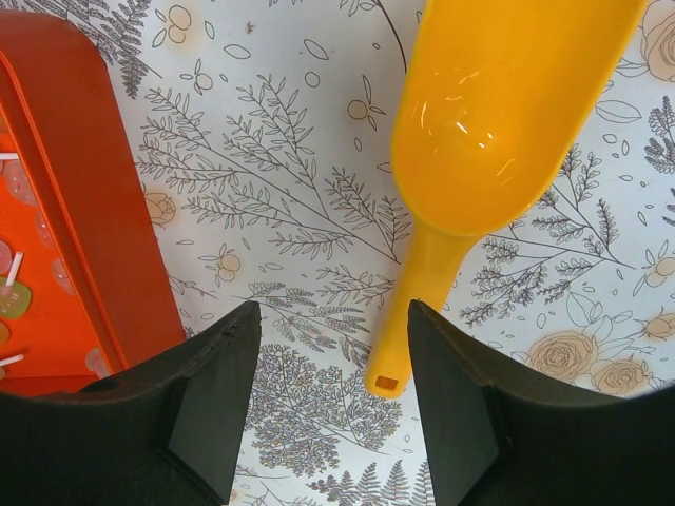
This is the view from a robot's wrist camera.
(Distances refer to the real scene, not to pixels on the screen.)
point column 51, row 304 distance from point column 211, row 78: 151 mm
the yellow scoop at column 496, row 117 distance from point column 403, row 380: 133 mm
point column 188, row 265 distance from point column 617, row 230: 214 mm
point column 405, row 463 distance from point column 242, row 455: 111 mm
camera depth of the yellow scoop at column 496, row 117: 152 mm
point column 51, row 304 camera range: 221 mm
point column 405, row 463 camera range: 279 mm
